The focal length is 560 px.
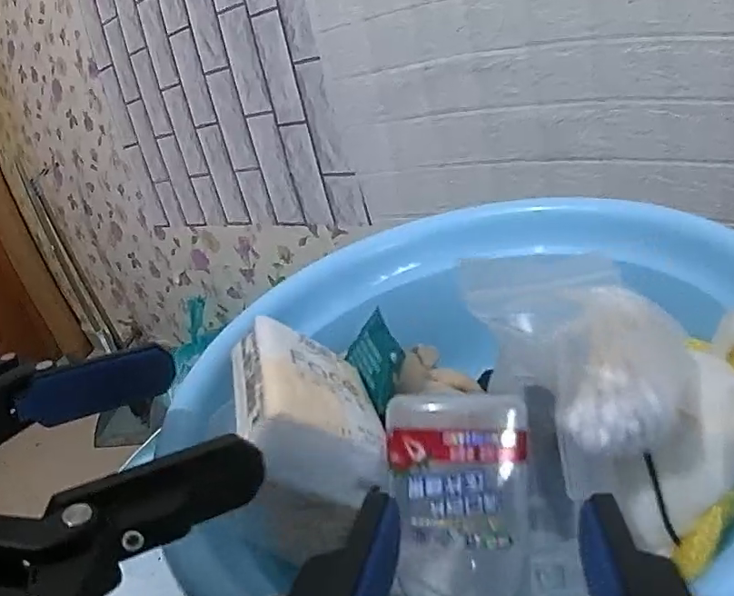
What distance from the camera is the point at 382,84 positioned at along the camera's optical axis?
74.1cm

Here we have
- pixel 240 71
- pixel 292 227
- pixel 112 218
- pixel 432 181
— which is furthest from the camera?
pixel 112 218

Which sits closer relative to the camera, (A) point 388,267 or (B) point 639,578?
(B) point 639,578

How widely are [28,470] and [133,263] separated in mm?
791

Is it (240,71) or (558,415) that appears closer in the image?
(558,415)

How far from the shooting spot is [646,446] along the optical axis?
0.13 m

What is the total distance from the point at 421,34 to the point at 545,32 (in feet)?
0.54

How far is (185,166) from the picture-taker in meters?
1.09

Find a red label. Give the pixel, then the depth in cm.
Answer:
(459, 448), 14.4 cm

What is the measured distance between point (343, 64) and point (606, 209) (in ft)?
1.96

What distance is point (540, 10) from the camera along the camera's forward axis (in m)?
0.56

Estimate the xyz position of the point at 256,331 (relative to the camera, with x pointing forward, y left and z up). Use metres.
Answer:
(0.189, 0.038, -0.011)

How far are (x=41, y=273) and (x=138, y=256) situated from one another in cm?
82.2

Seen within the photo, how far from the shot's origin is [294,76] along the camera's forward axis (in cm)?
81.6

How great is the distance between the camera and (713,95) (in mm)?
496

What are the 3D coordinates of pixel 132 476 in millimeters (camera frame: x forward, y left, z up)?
(111, 54, -37)

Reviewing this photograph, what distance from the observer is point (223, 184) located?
1057 millimetres

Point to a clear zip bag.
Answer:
(550, 313)

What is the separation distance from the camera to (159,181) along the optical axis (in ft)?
3.85

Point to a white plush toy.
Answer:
[731, 432]
